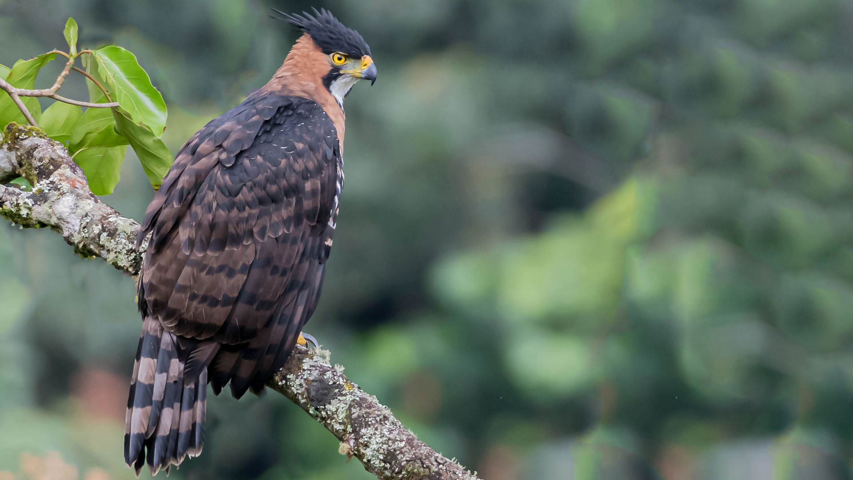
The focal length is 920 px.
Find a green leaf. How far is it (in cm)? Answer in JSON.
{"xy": [131, 88], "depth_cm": 107.1}
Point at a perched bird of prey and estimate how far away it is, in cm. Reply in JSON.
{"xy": [241, 244], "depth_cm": 105.2}
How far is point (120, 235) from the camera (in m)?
1.099
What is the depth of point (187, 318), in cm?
101.0
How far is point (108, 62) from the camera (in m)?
1.073
